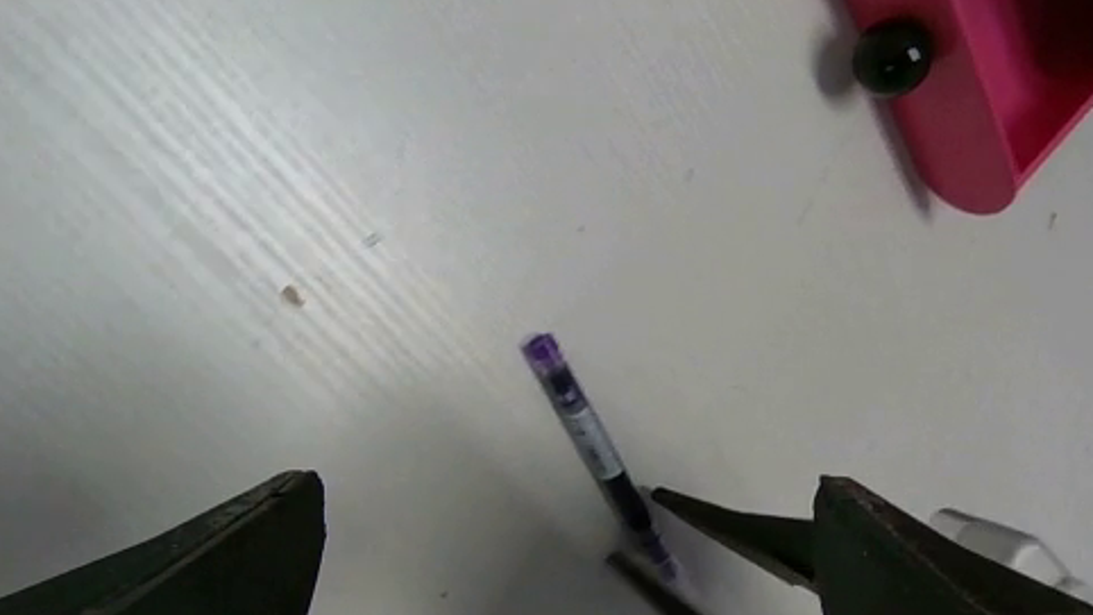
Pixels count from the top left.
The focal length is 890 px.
### How much is the width of the black round knob near (896,51)?
Approx. 2.9 centimetres.

### How far away from the viewer does the black round knob near (896,51) sit?
Approx. 34.2 centimetres.

